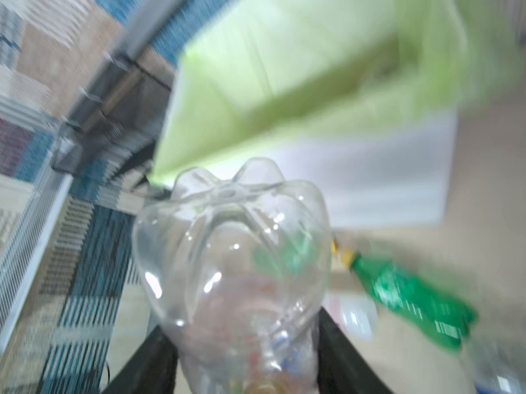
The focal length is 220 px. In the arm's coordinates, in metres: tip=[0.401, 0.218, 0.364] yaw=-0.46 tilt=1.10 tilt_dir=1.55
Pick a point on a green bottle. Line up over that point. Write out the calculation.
Green bottle: at (440, 314)
Spot straight below the gripper: (389, 316)
Error right in the image ≈ 0.062 m
Error up in the image ≈ 0.002 m
Image right, in the arm's axes = (cos(yaw), sin(yaw)) = (cos(-0.46), sin(-0.46)) = (0.896, -0.444)
Image up, in the arm's axes = (-sin(yaw), cos(yaw)) = (0.444, 0.896)
Move = error right * image right + error up * image up = 0.062 * (0.896, -0.444) + 0.002 * (0.444, 0.896) = (0.056, -0.026) m
New position = tip + move = (0.401, 0.218) + (0.056, -0.026) = (0.457, 0.192) m
Distance to move = sqrt(0.056^2 + (-0.026)^2) = 0.062 m
Lined up before moving (within 0.02 m)? 0.062 >= 0.02, so no
